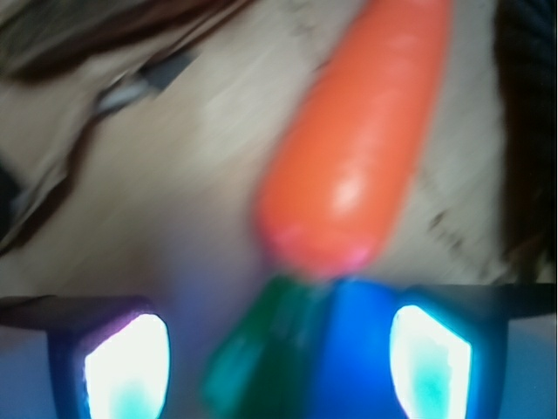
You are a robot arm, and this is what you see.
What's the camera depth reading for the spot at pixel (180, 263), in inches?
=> 3.3 in from the camera.
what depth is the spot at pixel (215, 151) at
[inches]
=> Its depth is about 3.4 in.
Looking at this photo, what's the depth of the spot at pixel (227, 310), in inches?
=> 3.4 in, roughly.
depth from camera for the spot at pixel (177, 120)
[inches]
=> Maybe 3.3 in.
